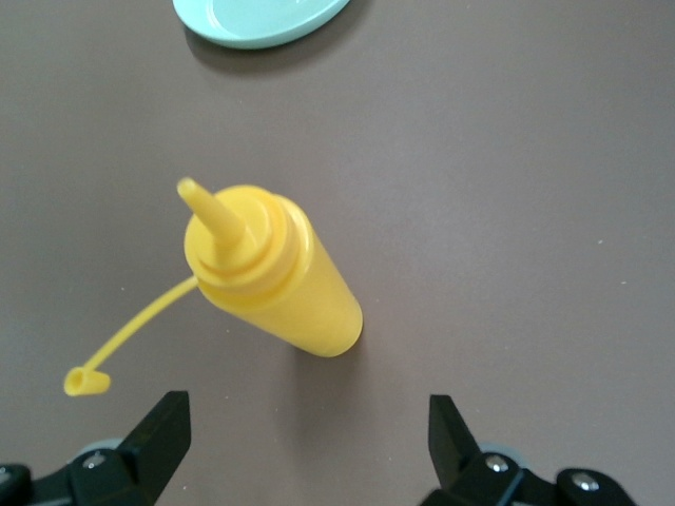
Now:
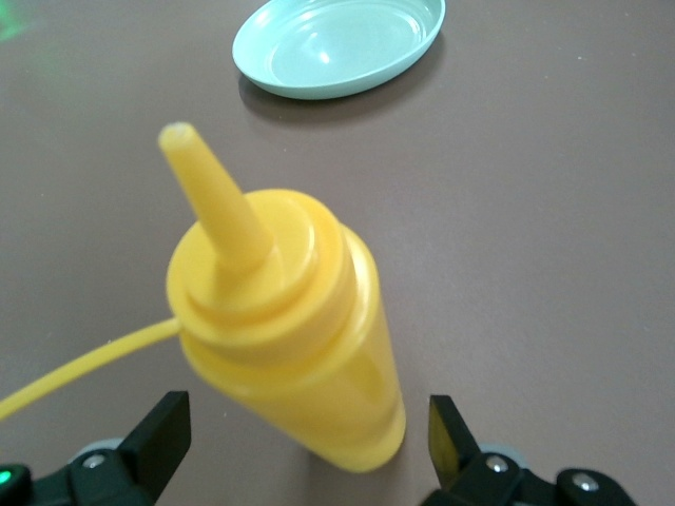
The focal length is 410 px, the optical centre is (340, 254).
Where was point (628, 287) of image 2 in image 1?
[524, 197]
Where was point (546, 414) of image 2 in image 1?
[462, 299]
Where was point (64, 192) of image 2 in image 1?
[42, 163]
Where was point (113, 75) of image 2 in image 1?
[52, 31]
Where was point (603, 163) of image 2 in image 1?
[512, 91]
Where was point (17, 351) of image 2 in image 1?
[46, 308]
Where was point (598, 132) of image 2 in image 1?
[509, 61]
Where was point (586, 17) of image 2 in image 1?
out of view
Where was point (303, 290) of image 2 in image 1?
[267, 249]
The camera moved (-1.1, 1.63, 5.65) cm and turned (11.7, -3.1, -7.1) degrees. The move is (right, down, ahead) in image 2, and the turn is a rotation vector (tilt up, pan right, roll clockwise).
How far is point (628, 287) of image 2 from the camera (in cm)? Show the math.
Same point in image 1: (524, 197)
Lens distortion: small
Without the rotation = (524, 197) rotated by (-11.7, 3.1, 7.1) degrees = (552, 306)
Shift in x = 552 - 628 = -76 px
Pixels from centre = 552 - 340 = 212 px
Depth = (focal length * move right - pixels from centre * move ahead) / shift = (410 * (-1.1) - 212 * 5.65) / (-76) = (-451 - 1197.8) / (-76) = -1648.8 / (-76) = 21.7 cm
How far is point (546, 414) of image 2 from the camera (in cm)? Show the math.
Same point in image 1: (462, 299)
Lens distortion: small
Without the rotation = (462, 299) rotated by (-11.7, 3.1, 7.1) degrees = (481, 406)
Shift in x = 481 - 546 = -65 px
Pixels from centre = 481 - 340 = 141 px
Depth = (focal length * move right - pixels from centre * move ahead) / shift = (410 * (-1.1) - 141 * 5.65) / (-65) = (-451 - 796.65) / (-65) = -1247.65 / (-65) = 19.2 cm
